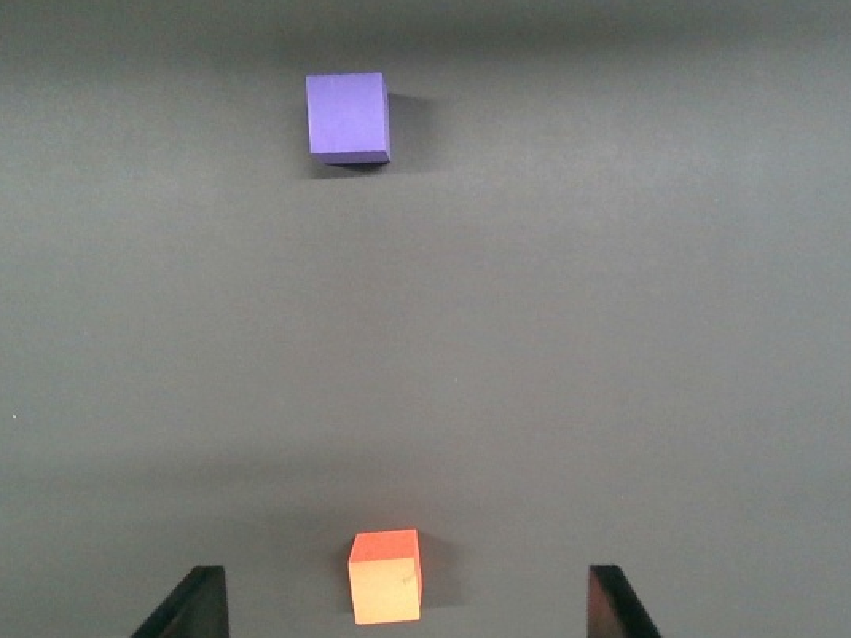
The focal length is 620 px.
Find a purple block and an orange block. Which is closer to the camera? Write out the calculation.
Purple block: pixel (348, 104), depth ~ 49.2 cm
Orange block: pixel (384, 565), depth ~ 55.7 cm
Compare the depths: 49.2 < 55.7
Closer: purple block
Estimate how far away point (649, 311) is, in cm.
57.8
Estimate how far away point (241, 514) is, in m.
0.613
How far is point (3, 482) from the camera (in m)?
0.608
